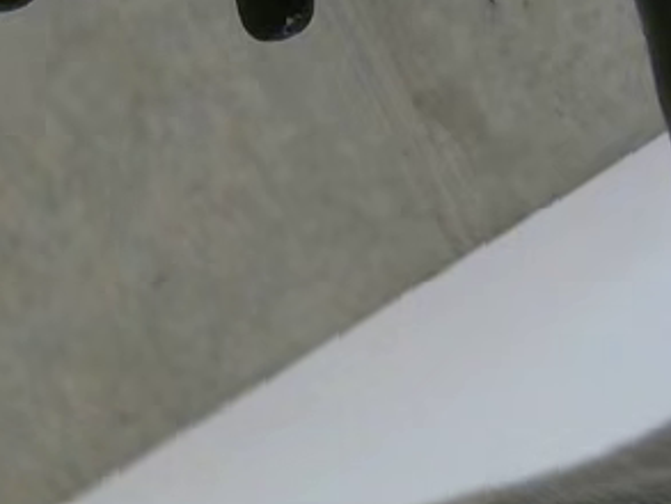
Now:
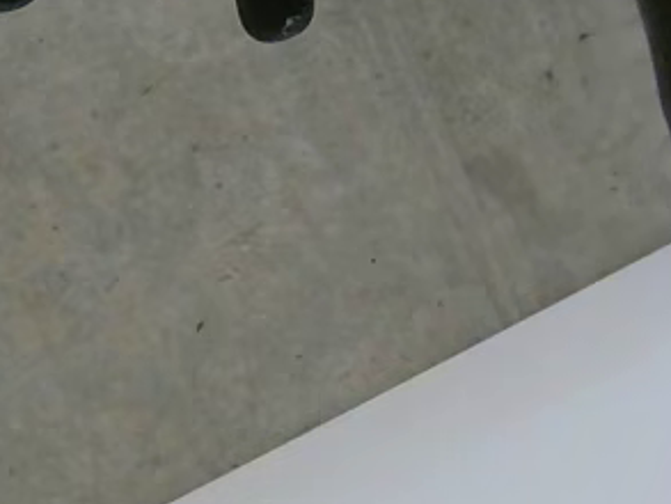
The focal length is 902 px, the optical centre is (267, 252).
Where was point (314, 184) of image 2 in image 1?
[263, 127]
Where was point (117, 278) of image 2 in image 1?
[68, 238]
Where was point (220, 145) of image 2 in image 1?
[164, 93]
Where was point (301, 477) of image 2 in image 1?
[273, 426]
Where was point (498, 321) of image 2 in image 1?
[452, 253]
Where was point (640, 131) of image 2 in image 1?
[582, 53]
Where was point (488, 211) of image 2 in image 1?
[438, 144]
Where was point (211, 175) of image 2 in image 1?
[157, 125]
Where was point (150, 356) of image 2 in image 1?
[108, 315]
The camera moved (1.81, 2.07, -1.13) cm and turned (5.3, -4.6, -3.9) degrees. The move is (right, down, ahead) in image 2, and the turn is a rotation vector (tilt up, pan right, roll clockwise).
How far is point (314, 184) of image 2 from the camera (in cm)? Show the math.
In image 1: (263, 127)
Lens distortion: small
Corrected for the turn = (263, 127) rotated by (-5.3, 4.6, 3.9) degrees = (341, 213)
Disparity in y = 213 − 184 = 29 px
Pixels from centre = 213 − 252 = -39 px
Depth = (focal length × move down − pixels from centre × move ahead) ÷ disparity = (902 × 2.07 − (-39) × (-1.13)) ÷ 29 = (1867.14 − 44.07) ÷ 29 = 1823.07 ÷ 29 = 62.9 cm
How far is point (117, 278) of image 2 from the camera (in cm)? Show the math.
In image 1: (68, 238)
Lens distortion: small
Corrected for the turn = (68, 238) rotated by (-5.3, 4.6, 3.9) degrees = (141, 310)
Disparity in y = 310 − 278 = 32 px
Pixels from centre = 310 − 252 = 58 px
Depth = (focal length × move down − pixels from centre × move ahead) ÷ disparity = (902 × 2.07 − 58 × (-1.13)) ÷ 32 = (1867.14 − (-65.54)) ÷ 32 = 1932.68 ÷ 32 = 60.4 cm
